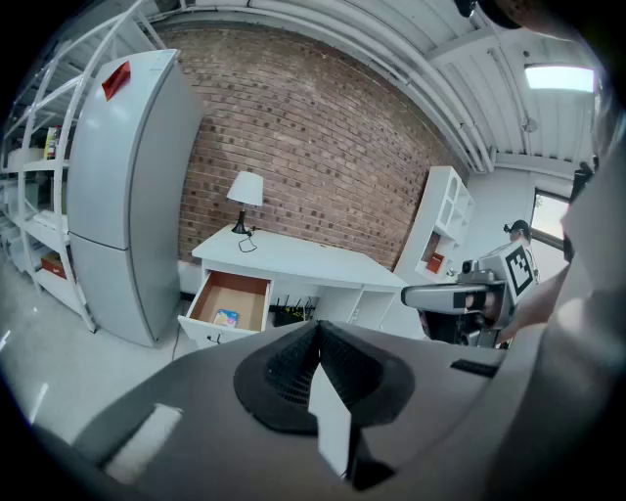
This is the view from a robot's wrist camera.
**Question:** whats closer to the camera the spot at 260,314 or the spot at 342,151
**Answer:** The spot at 260,314.

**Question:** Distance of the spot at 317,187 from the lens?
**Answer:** 111.9 cm.

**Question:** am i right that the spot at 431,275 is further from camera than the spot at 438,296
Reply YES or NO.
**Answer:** YES.

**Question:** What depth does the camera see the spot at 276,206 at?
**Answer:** 107.7 cm.

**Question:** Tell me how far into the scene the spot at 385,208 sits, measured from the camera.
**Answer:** 138.9 cm.

